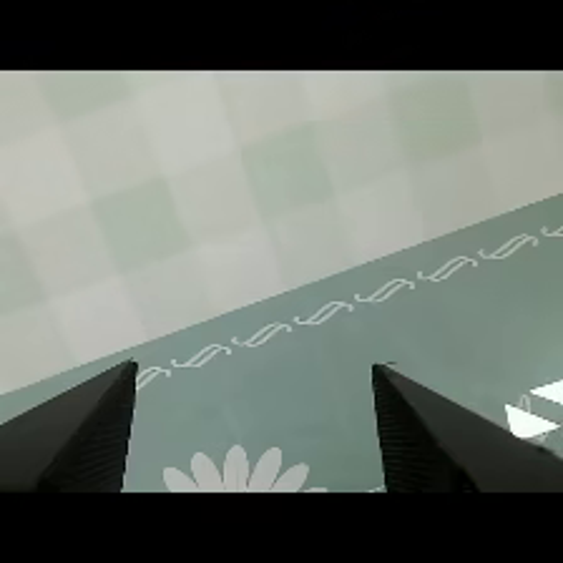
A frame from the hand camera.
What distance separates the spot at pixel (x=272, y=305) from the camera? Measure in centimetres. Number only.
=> 32.3
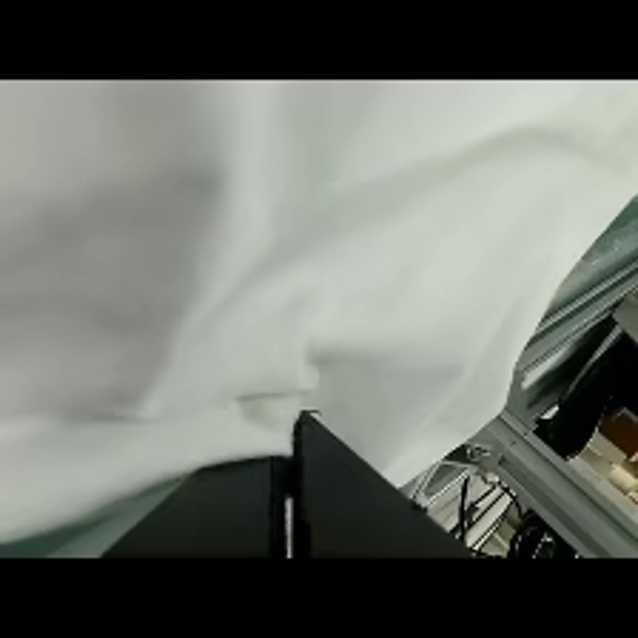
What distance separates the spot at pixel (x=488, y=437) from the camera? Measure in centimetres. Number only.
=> 34.0
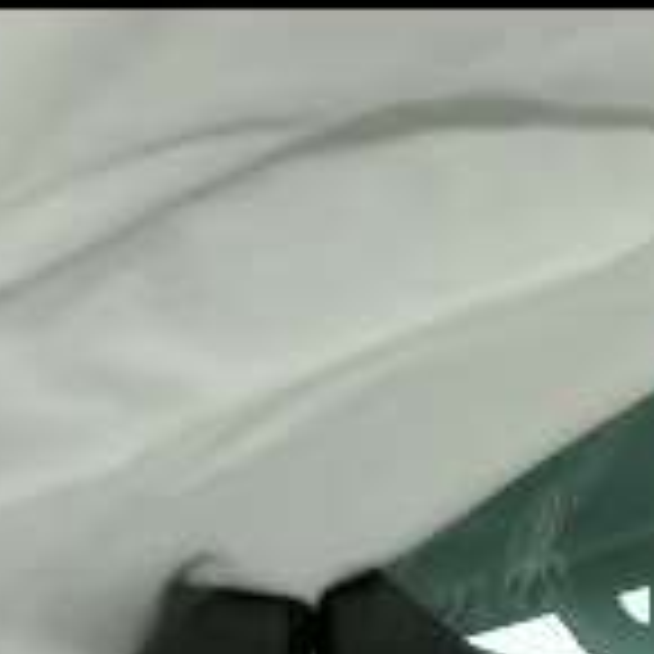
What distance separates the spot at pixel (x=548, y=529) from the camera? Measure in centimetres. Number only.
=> 40.1
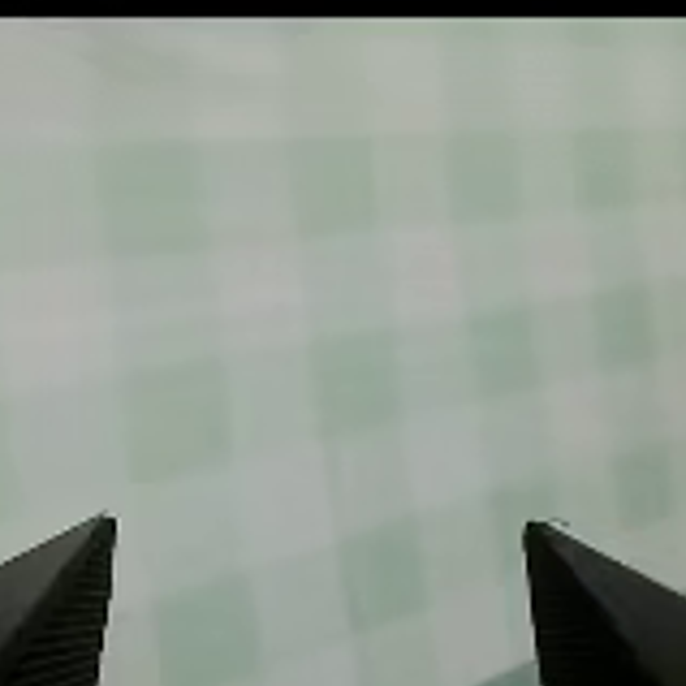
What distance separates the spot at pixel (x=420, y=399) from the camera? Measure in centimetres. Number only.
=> 42.2
